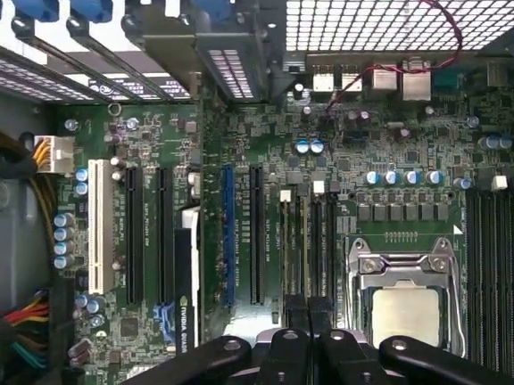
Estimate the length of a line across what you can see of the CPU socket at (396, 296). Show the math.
Physical size: about 7.4 cm
Edges: (347, 296), (460, 296)
Apparent size = 460 - 347 = 113 px
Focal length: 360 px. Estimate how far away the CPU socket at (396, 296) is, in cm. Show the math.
Distance from the camera = focal length * physical size / apparent size = 360 * 7.4 / 113 = 23.6 cm
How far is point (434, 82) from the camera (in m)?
0.231
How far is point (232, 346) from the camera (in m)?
0.103
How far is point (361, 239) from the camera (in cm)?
23.5
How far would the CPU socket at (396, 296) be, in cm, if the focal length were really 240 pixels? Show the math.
Distance from the camera = focal length * physical size / apparent size = 240 * 7.4 / 113 = 15.7 cm
